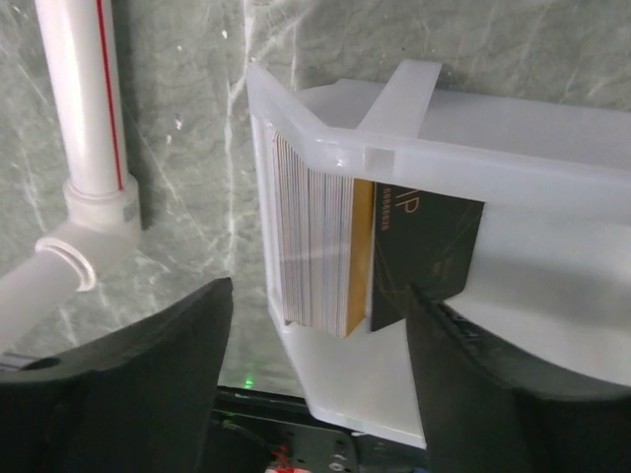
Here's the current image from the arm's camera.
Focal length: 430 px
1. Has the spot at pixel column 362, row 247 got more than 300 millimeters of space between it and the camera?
no
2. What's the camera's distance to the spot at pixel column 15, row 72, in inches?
about 8.6 inches
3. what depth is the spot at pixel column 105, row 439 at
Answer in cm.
about 7.4 centimeters
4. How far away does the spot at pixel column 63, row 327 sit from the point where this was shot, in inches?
about 14.2 inches
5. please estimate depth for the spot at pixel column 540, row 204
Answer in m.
about 0.091 meters
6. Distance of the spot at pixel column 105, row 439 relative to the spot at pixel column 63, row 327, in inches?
about 13.3 inches
